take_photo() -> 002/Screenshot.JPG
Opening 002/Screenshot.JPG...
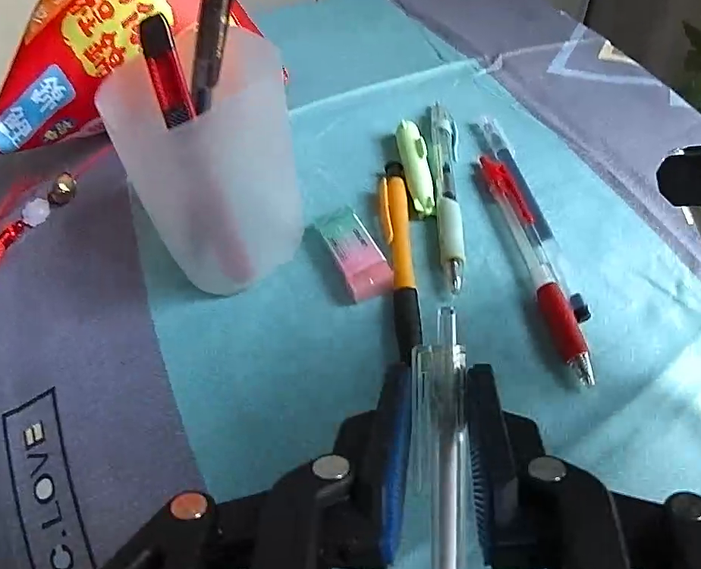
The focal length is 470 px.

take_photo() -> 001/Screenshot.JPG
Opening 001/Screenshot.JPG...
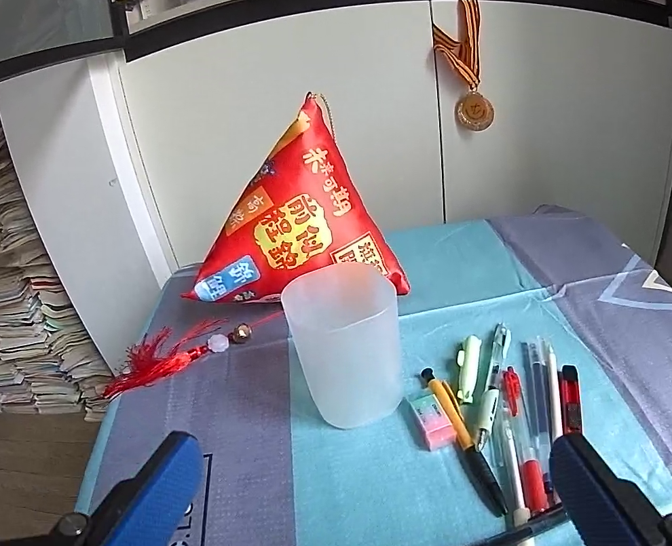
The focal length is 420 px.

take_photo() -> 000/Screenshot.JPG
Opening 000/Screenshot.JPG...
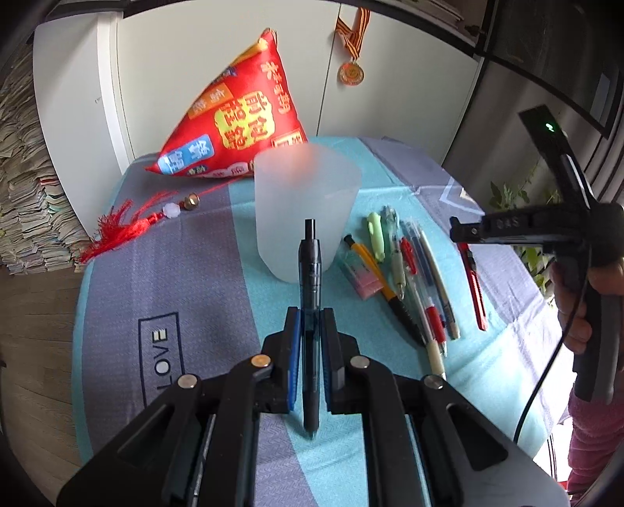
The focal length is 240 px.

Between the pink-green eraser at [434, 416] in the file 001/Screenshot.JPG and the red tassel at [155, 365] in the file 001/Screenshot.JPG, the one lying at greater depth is the red tassel.
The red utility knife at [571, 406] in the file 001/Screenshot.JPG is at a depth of 0.25 m.
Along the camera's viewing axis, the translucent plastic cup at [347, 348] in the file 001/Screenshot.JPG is 0.24 m out.
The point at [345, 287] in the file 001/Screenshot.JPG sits 0.29 m from the camera.
